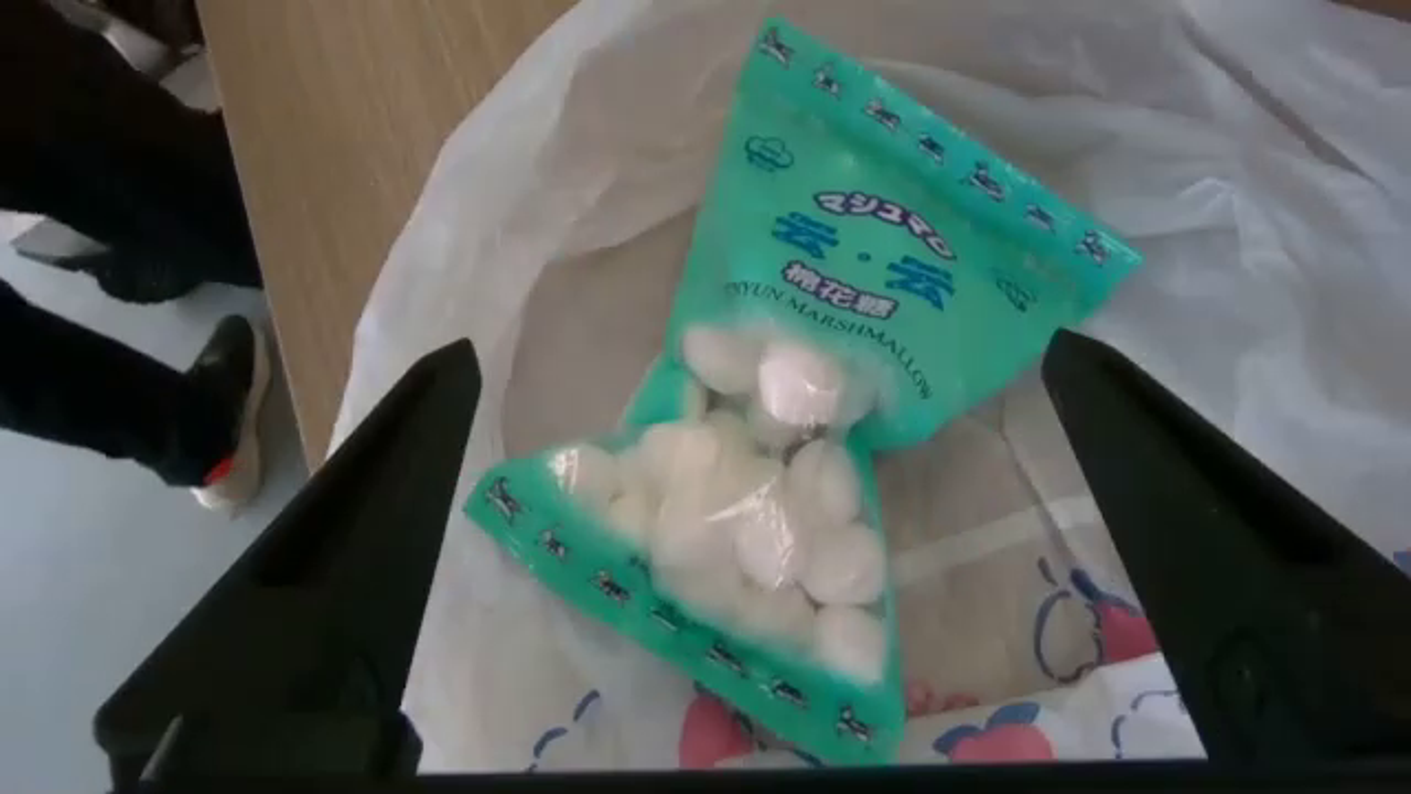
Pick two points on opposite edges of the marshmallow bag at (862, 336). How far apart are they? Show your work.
Real size ≈ 16.9 cm
Endpoints: (663, 656), (980, 147)
Size in pixels = √((980 - 663)² + (656 - 147)²) = 600 px
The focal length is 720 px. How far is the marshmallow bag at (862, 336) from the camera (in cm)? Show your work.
Distance from the camera = focal length · real size / size in pixels = 720 · 16.9 / 600 = 20.3 cm
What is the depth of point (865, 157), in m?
0.213
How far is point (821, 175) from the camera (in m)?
0.212
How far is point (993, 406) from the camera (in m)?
0.230
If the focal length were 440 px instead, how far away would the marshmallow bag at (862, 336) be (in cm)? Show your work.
Distance from the camera = focal length · real size / size in pixels = 440 · 16.9 / 600 = 12.4 cm
